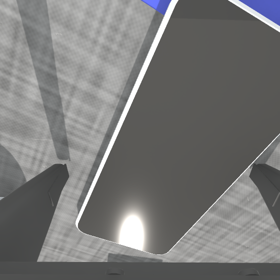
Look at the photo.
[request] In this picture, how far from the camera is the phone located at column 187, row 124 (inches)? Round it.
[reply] about 3 in
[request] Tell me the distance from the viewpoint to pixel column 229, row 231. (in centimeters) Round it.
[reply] about 14 cm
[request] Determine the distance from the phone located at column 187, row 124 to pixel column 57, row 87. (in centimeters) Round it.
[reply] about 7 cm
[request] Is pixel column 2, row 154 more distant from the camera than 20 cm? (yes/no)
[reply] no
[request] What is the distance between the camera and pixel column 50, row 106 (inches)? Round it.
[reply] about 4 in
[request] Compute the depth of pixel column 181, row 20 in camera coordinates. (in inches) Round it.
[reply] about 3 in
